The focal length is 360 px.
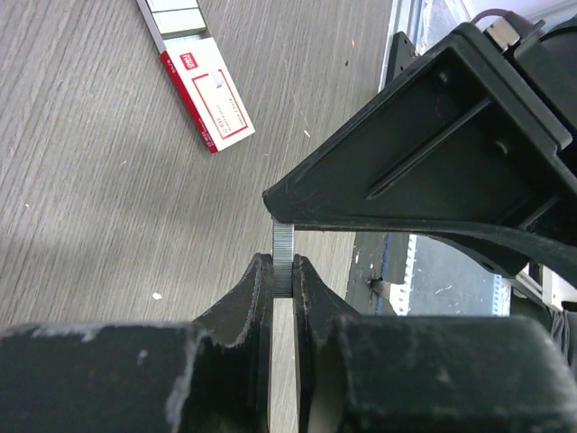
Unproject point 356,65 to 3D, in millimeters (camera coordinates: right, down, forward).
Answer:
(72, -163, 376)

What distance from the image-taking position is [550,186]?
0.369ft

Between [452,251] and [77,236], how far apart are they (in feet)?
1.644

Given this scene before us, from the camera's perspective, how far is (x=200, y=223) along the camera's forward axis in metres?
0.238

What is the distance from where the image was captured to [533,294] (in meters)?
0.832

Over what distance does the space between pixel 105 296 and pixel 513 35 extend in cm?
21.6

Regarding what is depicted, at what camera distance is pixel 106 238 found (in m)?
0.196

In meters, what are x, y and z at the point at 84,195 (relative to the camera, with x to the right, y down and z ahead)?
(-0.110, -0.012, 0.189)

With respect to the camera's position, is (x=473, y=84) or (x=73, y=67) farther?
(x=73, y=67)

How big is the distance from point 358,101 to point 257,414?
1.165 ft

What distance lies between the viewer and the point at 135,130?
0.209 m

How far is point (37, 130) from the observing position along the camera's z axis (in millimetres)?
175

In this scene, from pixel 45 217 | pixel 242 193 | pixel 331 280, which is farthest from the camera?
pixel 331 280

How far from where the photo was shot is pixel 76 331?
0.110 ft

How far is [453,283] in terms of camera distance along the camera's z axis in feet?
1.748

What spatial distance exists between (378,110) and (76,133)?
15.9cm

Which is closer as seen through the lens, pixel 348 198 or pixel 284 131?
pixel 348 198

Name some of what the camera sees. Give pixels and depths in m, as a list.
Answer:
- white-and-red staple box [206, 90]: 0.229 m
